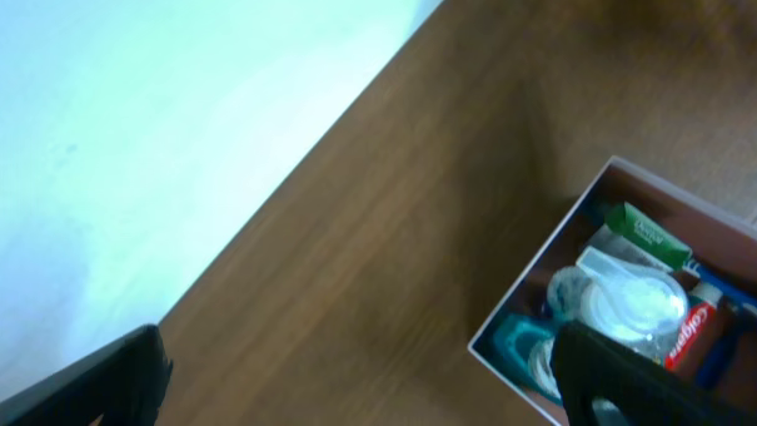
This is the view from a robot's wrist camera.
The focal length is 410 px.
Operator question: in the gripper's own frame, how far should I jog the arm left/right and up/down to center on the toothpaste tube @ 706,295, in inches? Move the gripper 11.1in to the right and 5.6in down.
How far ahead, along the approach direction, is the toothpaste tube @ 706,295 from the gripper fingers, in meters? About 0.194m.
